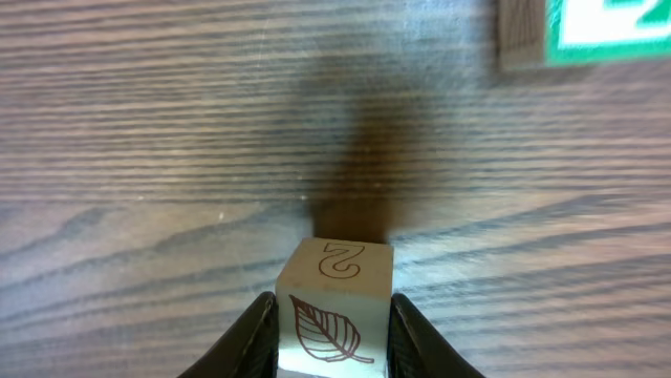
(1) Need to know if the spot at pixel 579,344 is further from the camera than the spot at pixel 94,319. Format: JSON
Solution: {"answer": false}
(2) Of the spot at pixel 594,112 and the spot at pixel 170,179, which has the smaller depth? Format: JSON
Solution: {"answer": "spot at pixel 594,112"}
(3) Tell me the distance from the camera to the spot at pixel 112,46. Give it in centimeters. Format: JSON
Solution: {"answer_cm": 11.5}
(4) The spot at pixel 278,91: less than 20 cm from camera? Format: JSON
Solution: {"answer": true}
